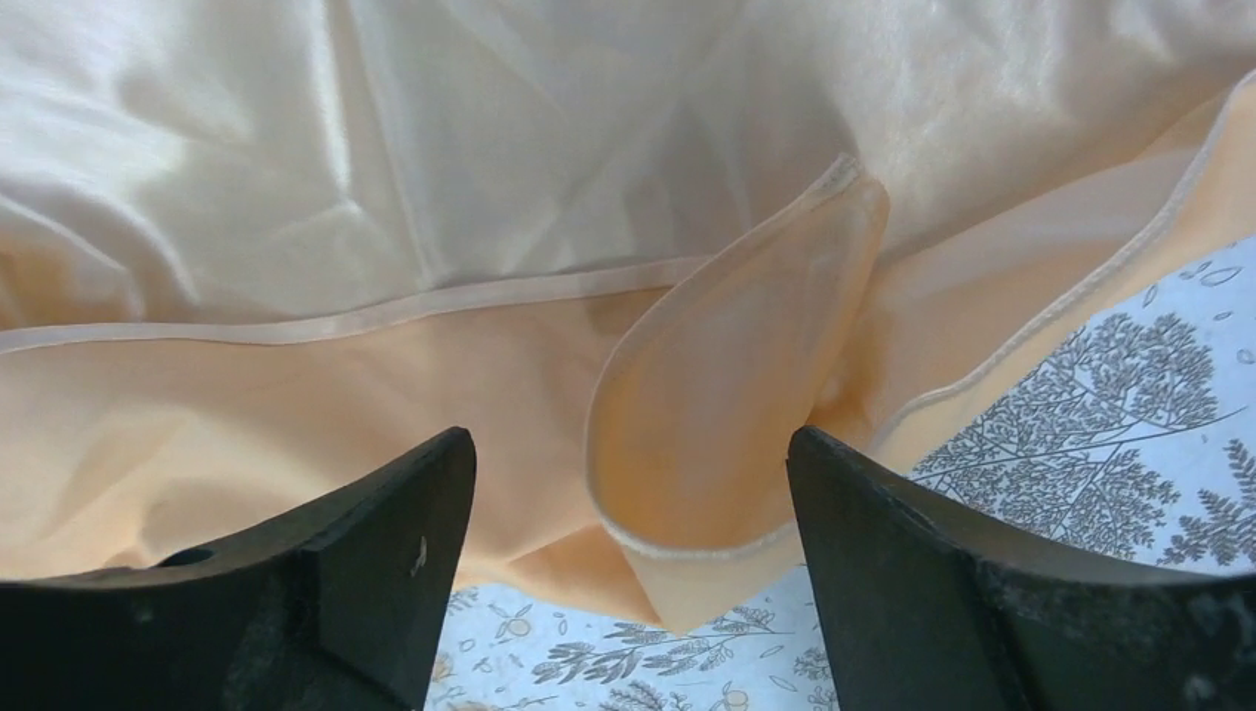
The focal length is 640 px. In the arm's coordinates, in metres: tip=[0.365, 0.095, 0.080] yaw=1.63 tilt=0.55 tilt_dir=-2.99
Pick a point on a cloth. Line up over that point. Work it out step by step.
Cloth: at (390, 221)
Where the gripper would land: (639, 382)
Error right in the picture ≈ -0.085 m
Error up in the picture ≈ 0.042 m
Picture right, in the arm's axes = (cos(yaw), sin(yaw)) = (cos(1.63), sin(1.63)) = (-0.059, 0.998)
Picture up, in the arm's axes = (-sin(yaw), cos(yaw)) = (-0.998, -0.059)
Move = error right · picture right + error up · picture up = -0.085 · (-0.059, 0.998) + 0.042 · (-0.998, -0.059) = (-0.037, -0.087) m
Target = tip + move = (0.365, 0.095) + (-0.037, -0.087) = (0.328, 0.008) m
Distance to move = √((-0.037)² + (-0.087)²) = 0.095 m
Lined up already (within 0.02 m)? 0.095 ≥ 0.02, so no
